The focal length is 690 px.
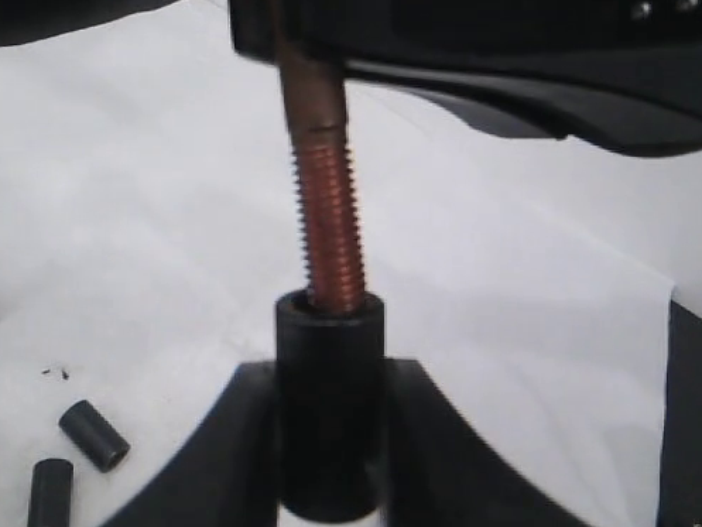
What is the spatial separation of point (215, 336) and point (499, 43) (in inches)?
14.40

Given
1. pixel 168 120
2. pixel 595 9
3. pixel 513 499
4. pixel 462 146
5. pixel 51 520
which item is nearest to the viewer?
pixel 513 499

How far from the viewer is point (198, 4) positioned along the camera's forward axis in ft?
2.503

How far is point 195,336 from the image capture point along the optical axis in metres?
0.430

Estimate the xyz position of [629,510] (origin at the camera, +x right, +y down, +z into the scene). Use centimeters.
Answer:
(18.0, 16.0, 47.5)

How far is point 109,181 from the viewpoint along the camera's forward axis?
0.497 meters

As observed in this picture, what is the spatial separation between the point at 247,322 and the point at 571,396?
250mm

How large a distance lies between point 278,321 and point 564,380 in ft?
1.555

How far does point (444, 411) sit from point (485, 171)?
65.3cm

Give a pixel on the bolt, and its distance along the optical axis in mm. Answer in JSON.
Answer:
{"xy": [322, 205], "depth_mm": 103}

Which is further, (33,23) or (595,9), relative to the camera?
(33,23)

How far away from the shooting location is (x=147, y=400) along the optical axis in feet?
1.266

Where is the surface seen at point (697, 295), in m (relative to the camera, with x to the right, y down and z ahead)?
(0.330, 0.030, 0.692)

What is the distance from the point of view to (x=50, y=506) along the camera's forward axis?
311 millimetres

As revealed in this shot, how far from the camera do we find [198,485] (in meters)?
0.079

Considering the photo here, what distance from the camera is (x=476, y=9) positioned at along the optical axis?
0.307 ft

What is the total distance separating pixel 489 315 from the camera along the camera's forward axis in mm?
563

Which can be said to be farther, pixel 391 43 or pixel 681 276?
pixel 681 276

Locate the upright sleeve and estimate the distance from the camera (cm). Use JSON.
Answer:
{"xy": [331, 403], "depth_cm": 10.6}
